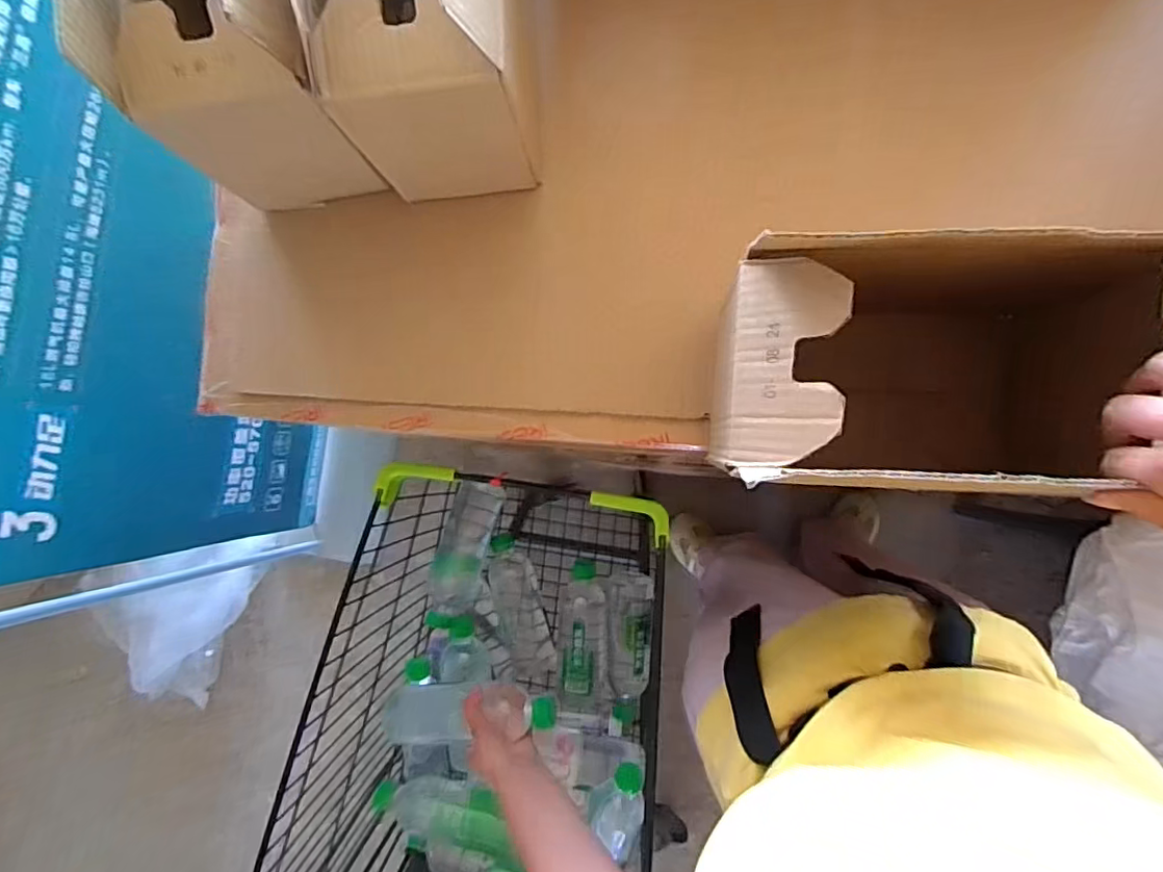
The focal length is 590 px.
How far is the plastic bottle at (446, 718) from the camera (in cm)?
69.6
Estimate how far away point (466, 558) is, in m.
0.778
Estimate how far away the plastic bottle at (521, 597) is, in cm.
84.6
